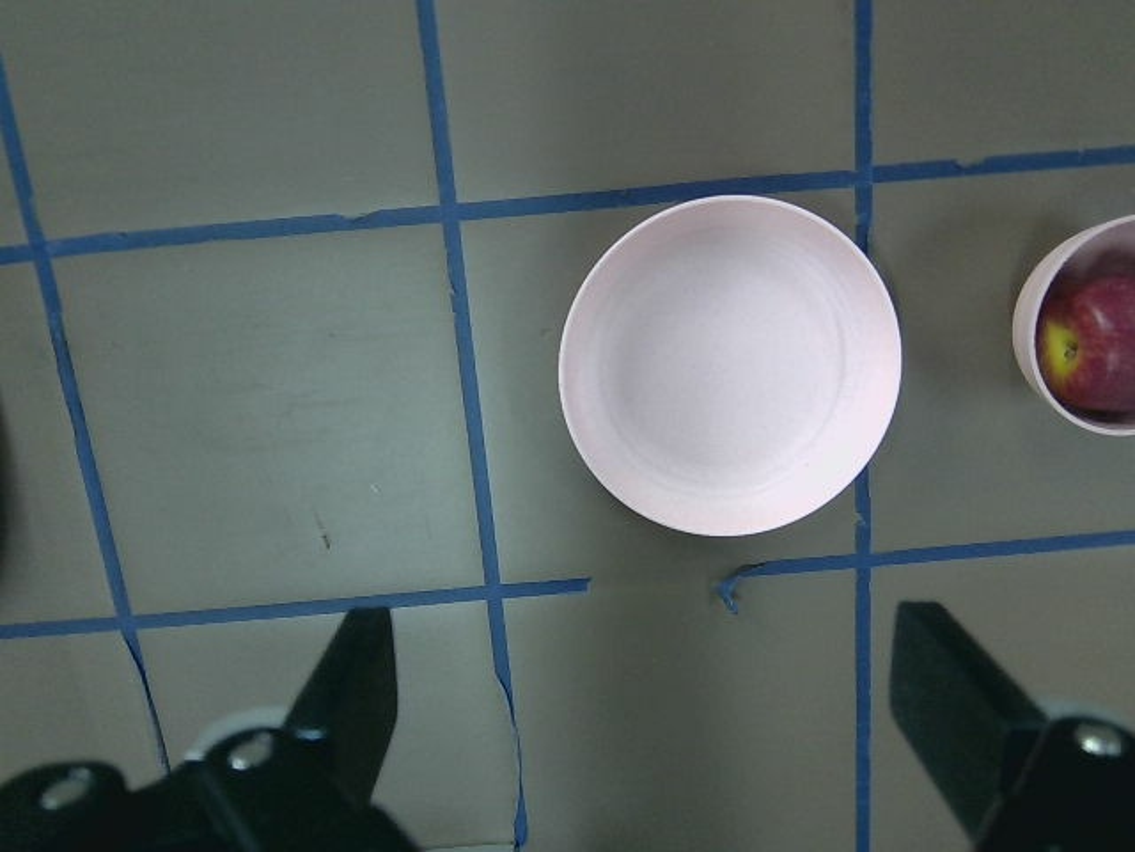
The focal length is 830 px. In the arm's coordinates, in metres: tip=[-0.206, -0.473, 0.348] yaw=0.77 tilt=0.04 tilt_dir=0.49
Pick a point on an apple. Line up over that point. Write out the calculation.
Apple: pixel (1086, 323)
Where the gripper would land: (594, 365)
Offset right in the picture ≈ 0.266 m
Offset up in the picture ≈ 0.023 m
Picture right, in the arm's axes = (cos(yaw), sin(yaw)) = (cos(0.77), sin(0.77)) = (0.718, 0.696)
Picture up, in the arm's axes = (-sin(yaw), cos(yaw)) = (-0.696, 0.718)
Move = offset right * picture right + offset up * picture up = 0.266 * (0.718, 0.696) + 0.023 * (-0.696, 0.718) = (0.175, 0.202) m
New position = tip + move = (-0.206, -0.473) + (0.175, 0.202) = (-0.031, -0.271) m
Length of the move = sqrt(0.175^2 + 0.202^2) = 0.267 m
Lined up already (within 0.02 m)? 0.267 >= 0.02, so no
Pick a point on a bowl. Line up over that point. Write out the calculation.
Bowl: pixel (731, 354)
Where the gripper would land: (594, 365)
Offset right in the picture ≈ 0.083 m
Offset up in the picture ≈ 0.004 m
Picture right, in the arm's axes = (cos(yaw), sin(yaw)) = (cos(0.77), sin(0.77)) = (0.718, 0.696)
Picture up, in the arm's axes = (-sin(yaw), cos(yaw)) = (-0.696, 0.718)
Move = offset right * picture right + offset up * picture up = 0.083 * (0.718, 0.696) + 0.004 * (-0.696, 0.718) = (0.057, 0.061) m
New position = tip + move = (-0.206, -0.473) + (0.057, 0.061) = (-0.149, -0.412) m
Length of the move = sqrt(0.057^2 + 0.061^2) = 0.083 m
Lined up already (within 0.02 m)? 0.083 >= 0.02, so no
